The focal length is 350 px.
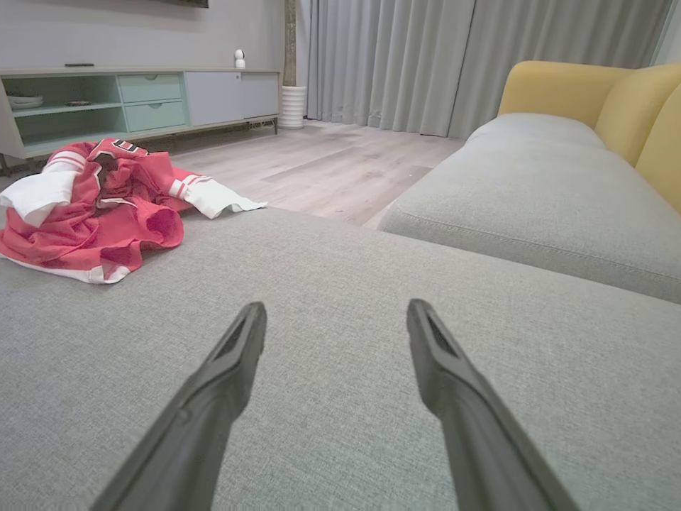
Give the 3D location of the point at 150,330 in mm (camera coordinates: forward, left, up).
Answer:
(252, 142, -56)

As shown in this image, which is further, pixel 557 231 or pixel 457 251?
pixel 557 231

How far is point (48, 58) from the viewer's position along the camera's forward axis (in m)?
1.88

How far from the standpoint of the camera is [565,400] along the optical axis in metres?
0.21

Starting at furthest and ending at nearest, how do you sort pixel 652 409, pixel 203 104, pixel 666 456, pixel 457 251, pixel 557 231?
pixel 203 104 → pixel 557 231 → pixel 457 251 → pixel 652 409 → pixel 666 456

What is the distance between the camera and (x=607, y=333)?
0.28 meters

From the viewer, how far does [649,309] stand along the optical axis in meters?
0.33

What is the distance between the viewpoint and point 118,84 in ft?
6.24

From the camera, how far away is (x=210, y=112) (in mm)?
2509

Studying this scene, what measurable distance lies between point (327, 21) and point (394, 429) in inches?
174.54

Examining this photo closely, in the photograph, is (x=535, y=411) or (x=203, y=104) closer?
(x=535, y=411)

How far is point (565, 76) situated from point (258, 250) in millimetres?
2763

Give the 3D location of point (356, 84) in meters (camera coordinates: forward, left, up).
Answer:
(3.930, -0.169, 1.842)

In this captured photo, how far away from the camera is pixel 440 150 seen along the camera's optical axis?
3.07 m

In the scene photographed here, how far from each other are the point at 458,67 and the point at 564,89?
1319 mm

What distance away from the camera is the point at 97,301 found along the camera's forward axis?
0.28 m

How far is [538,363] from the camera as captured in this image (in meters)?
0.24

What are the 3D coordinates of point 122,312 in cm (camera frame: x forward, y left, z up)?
(26.9, 17.4, -4.5)

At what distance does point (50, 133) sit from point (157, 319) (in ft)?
7.12

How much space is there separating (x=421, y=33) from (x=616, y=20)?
5.153ft

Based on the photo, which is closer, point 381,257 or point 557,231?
point 381,257

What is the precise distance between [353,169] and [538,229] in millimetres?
1803

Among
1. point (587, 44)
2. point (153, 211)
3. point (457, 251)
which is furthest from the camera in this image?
point (587, 44)
